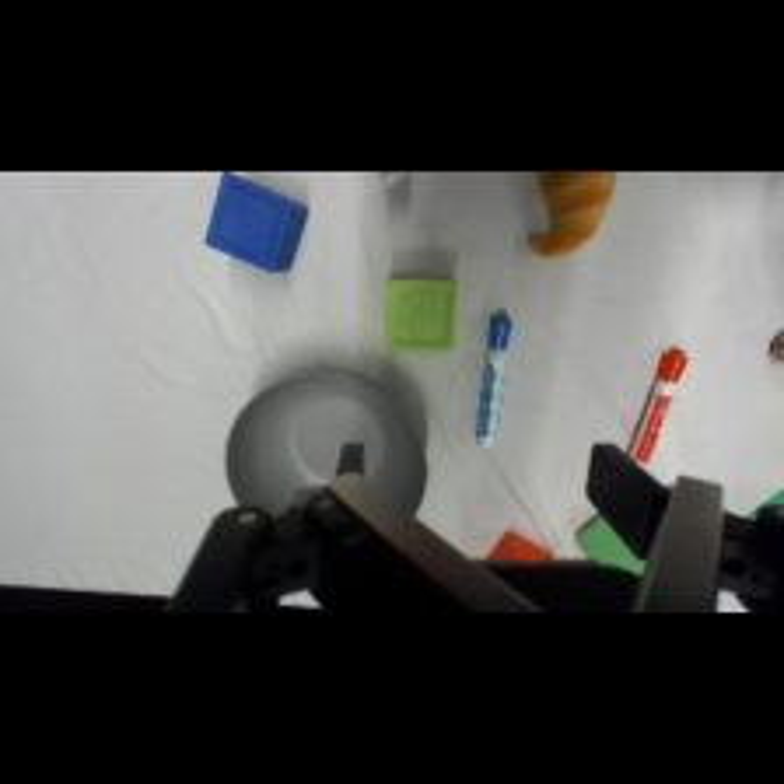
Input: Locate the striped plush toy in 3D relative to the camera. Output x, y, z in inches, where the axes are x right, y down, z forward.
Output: (5.5, -5.8, 12.6)
